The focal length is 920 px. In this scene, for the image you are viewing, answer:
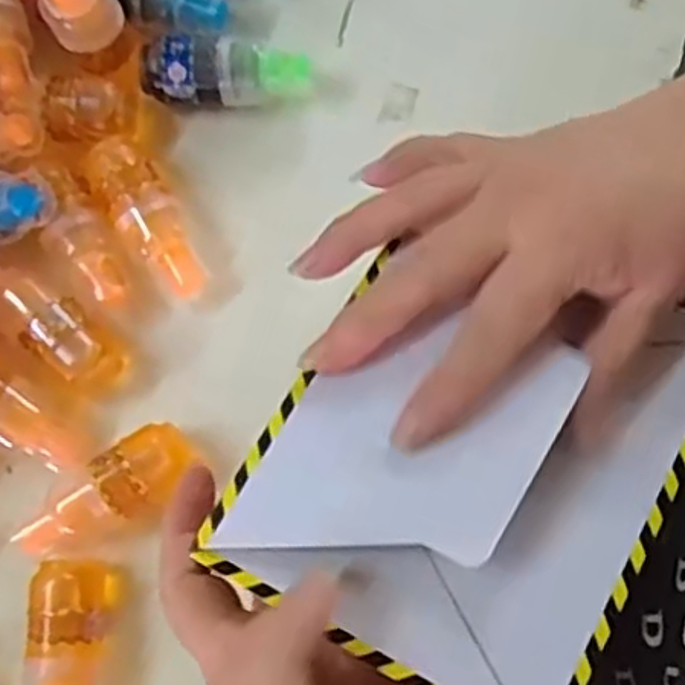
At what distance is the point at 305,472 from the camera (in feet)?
0.983

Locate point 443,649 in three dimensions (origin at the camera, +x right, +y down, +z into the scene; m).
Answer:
(0.032, 0.098, 0.295)

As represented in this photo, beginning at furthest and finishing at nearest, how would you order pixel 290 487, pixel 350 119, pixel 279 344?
pixel 350 119 > pixel 279 344 > pixel 290 487

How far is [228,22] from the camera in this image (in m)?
0.444

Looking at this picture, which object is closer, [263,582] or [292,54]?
[263,582]

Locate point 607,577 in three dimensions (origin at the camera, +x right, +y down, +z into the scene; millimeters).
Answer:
(88, 78, 303)

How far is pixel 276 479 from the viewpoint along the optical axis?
0.992 feet

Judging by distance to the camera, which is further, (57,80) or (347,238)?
(57,80)

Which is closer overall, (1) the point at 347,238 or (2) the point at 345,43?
(1) the point at 347,238

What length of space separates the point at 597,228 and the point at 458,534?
106 millimetres

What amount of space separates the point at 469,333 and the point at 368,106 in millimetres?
185

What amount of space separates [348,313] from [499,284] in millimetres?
51

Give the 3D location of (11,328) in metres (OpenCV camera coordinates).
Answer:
(-0.147, -0.006, 0.417)

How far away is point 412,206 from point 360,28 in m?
0.172

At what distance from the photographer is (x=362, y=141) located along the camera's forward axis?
1.431 feet

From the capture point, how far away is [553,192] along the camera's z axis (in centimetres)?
29.2

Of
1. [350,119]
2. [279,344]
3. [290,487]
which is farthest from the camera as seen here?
[350,119]

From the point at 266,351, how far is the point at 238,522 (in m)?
0.115

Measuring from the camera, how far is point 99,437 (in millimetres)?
417

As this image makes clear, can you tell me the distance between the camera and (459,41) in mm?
449

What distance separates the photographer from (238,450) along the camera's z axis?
393 millimetres

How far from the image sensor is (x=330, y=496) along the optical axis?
0.294 m

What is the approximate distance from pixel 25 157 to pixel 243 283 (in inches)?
4.27
